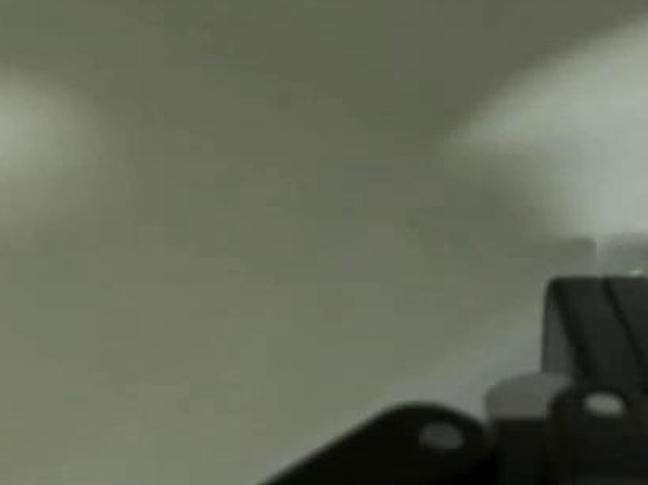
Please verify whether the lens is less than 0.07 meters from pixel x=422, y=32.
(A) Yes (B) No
(B)
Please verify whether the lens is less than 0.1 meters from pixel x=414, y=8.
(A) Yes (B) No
(B)
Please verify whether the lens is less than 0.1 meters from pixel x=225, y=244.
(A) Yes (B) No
(B)
